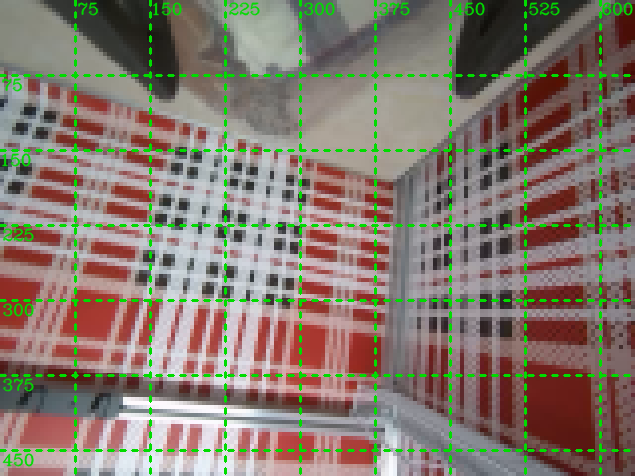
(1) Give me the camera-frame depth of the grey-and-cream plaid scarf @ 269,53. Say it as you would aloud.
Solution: twenty-seven centimetres
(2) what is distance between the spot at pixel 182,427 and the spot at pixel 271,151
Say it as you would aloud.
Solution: forty-nine centimetres
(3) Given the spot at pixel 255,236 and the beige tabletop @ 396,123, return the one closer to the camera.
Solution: the beige tabletop @ 396,123
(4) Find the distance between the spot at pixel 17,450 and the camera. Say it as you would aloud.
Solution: thirty-nine centimetres
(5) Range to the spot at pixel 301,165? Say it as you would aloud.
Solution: sixty-two centimetres
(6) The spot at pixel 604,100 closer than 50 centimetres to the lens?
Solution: yes
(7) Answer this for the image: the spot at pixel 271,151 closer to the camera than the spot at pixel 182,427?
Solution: no
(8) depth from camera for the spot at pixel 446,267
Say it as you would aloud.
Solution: forty-seven centimetres
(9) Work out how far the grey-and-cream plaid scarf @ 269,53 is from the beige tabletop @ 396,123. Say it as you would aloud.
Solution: twenty-four centimetres
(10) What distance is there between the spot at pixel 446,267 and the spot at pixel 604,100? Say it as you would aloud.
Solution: twenty-seven centimetres
